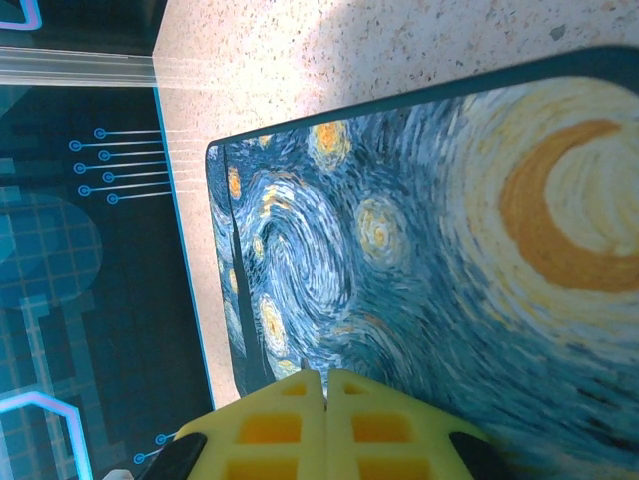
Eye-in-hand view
| foreground pick, the surface at (189, 231) vs the surface at (236, 80) | the surface at (236, 80) |
| the surface at (198, 268) distance from viewpoint | 586 millimetres |
| estimated depth of the surface at (249, 261) | 158 millimetres |
| depth to the surface at (304, 99) | 240 millimetres |
| the surface at (145, 349) distance to camera | 681 millimetres |
| the surface at (86, 325) depth | 638 millimetres |
| 3D distance between the surface at (189, 231) and the surface at (236, 80) | 314 millimetres |
